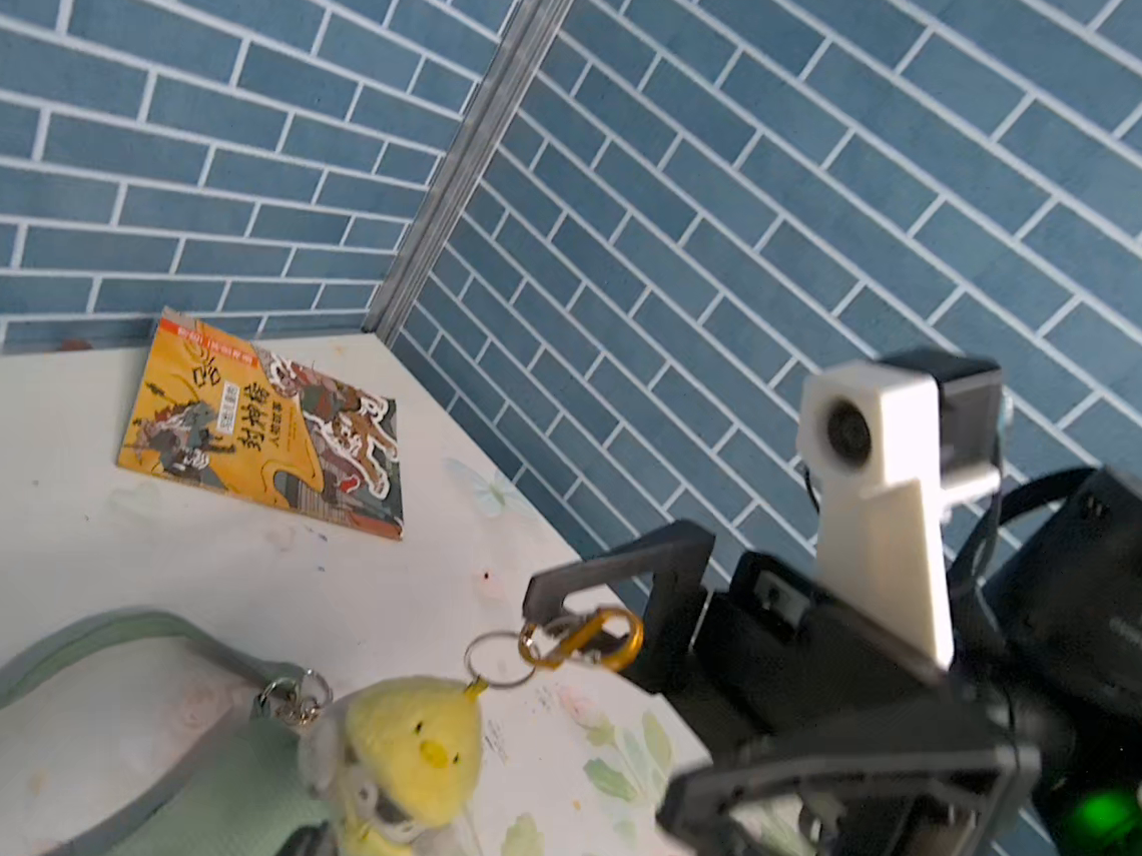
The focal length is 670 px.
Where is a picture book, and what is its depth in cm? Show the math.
Location: (246, 425)
Endpoints: (138, 387), (397, 456)
Size in pixels = √((397 − 138)² + (456 − 387)²) = 268 px
Actual size ≈ 22.4 cm
Depth = focal length × actual size / size in pixels = 670 × 22.4 / 268 = 56.0 cm
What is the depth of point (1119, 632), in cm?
21.0
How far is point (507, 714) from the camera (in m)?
0.523
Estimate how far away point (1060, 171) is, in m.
0.514
